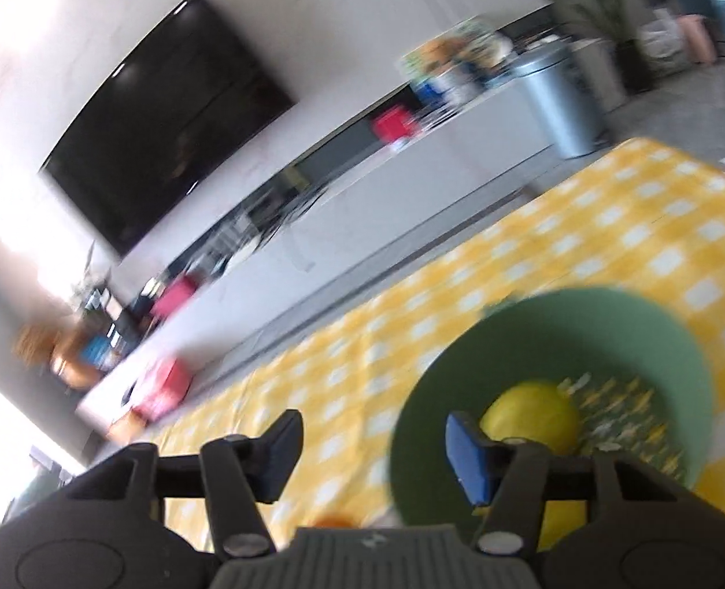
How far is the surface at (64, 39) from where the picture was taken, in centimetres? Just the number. 145.5
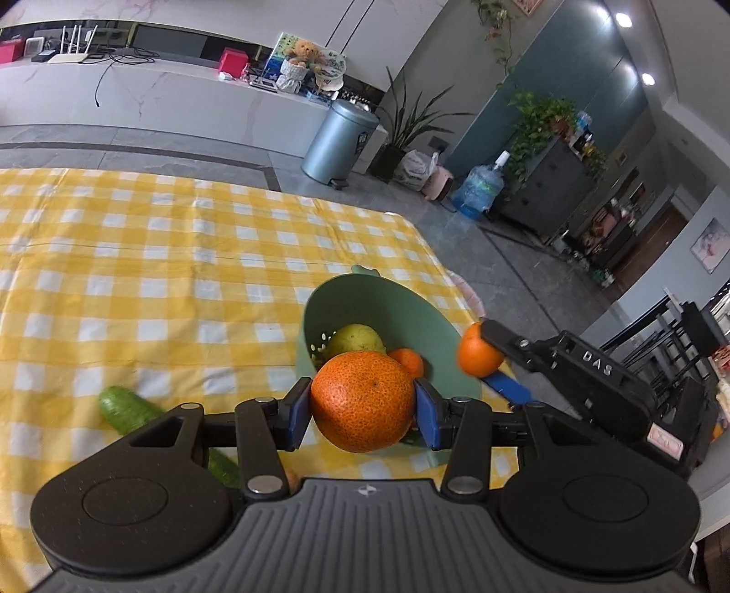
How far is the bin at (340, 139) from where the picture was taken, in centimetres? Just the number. 143.4
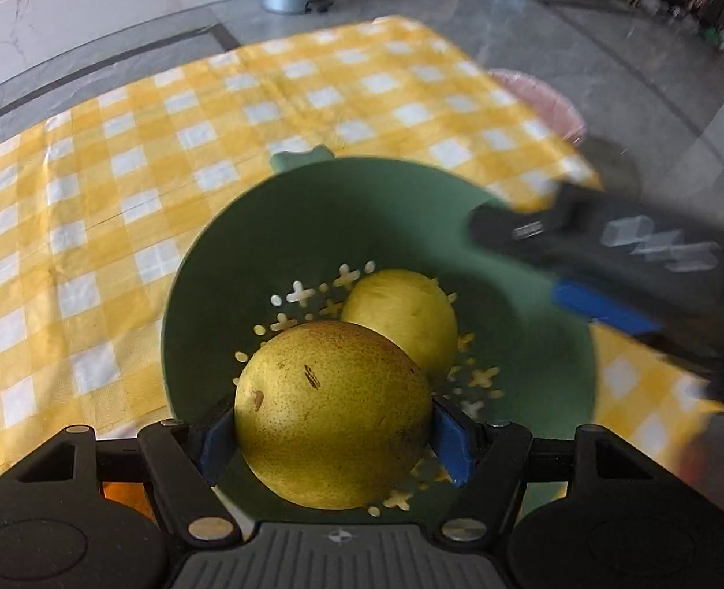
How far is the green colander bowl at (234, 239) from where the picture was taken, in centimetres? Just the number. 19.6
